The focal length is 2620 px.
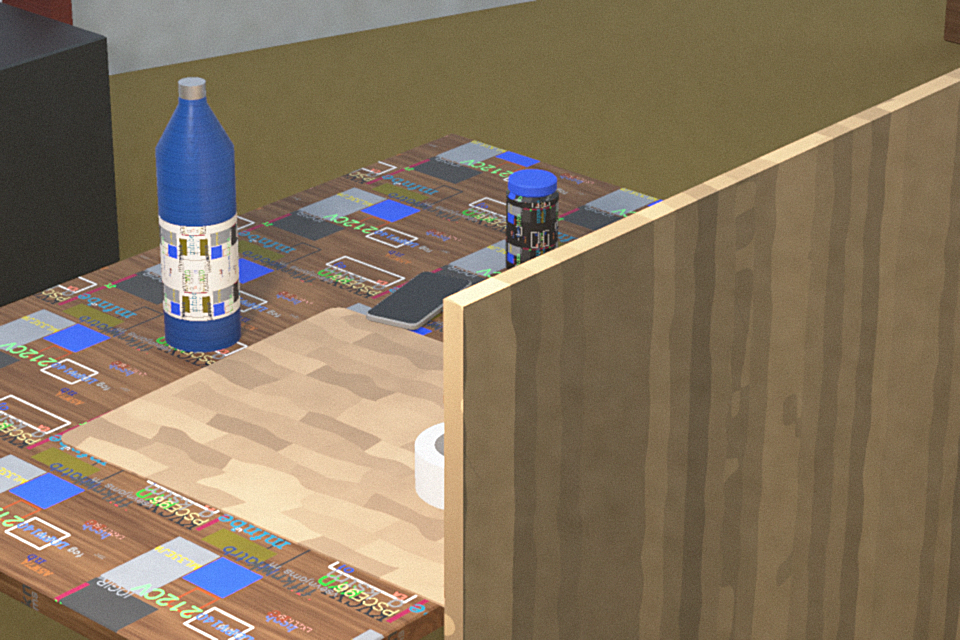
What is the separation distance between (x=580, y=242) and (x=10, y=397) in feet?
3.316

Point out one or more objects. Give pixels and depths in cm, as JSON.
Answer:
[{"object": "phone", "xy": [417, 300], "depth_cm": 310.5}]

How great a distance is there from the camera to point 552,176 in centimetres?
316.9

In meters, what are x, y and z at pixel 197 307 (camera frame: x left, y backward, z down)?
(0.320, -2.973, -0.014)

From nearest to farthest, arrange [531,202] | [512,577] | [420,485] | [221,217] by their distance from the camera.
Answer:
[512,577] < [420,485] < [221,217] < [531,202]

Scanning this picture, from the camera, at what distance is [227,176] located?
2930 millimetres

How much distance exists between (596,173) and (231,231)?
2.371 m

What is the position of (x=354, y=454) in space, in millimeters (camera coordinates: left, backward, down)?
(132, -2764, 142)

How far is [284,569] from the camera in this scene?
254.9 centimetres

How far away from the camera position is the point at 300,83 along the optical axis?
18.878ft

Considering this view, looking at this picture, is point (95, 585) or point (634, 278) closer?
point (634, 278)

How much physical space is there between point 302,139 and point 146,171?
0.354m

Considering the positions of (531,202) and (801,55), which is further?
(801,55)

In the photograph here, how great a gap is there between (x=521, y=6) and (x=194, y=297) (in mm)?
3397

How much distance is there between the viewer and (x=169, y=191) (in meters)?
2.924

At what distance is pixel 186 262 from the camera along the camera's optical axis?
116.20 inches

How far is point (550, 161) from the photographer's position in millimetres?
5328

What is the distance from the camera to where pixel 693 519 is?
90.81 inches
